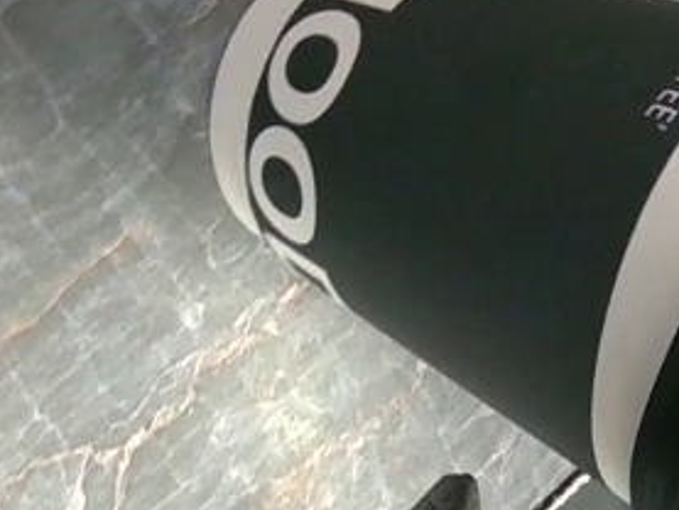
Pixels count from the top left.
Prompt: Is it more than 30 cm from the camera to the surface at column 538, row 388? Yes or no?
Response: no

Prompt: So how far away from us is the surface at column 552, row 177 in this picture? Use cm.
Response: The depth is 14.4 cm.

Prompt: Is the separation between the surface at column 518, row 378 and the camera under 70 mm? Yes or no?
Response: no

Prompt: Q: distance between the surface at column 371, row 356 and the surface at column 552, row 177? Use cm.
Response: Approximately 12.2 cm.

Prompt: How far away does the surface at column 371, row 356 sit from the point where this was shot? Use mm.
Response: Looks like 259 mm.

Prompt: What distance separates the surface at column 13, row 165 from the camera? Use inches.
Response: 7.0 in, roughly.

